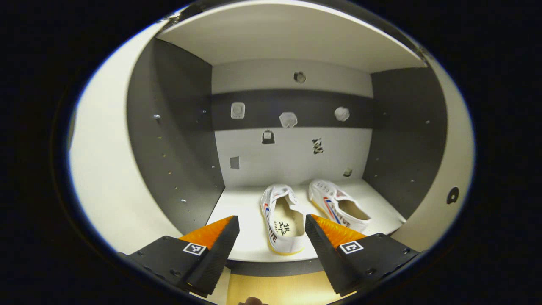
the point at (222, 201) depth - 34 centimetres
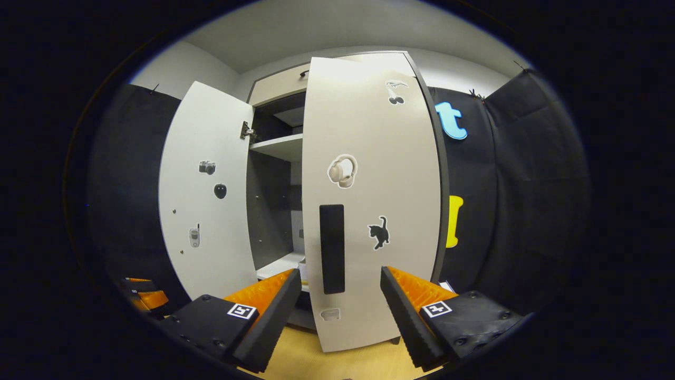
the point at (259, 124) depth - 46 centimetres
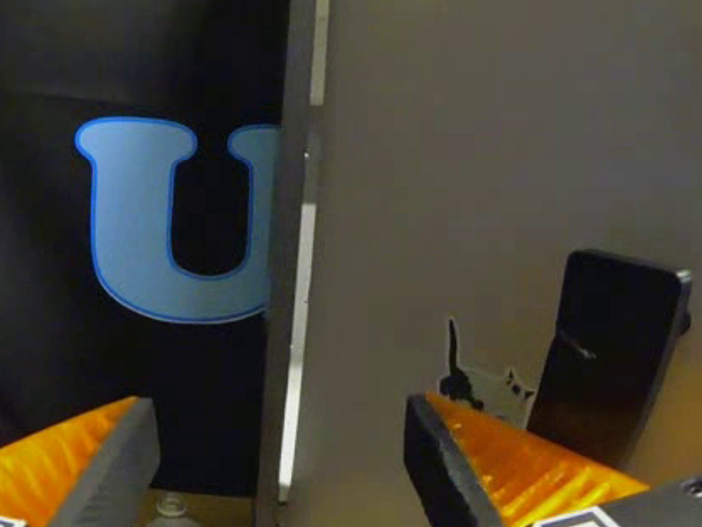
the point at (310, 283) depth - 35 centimetres
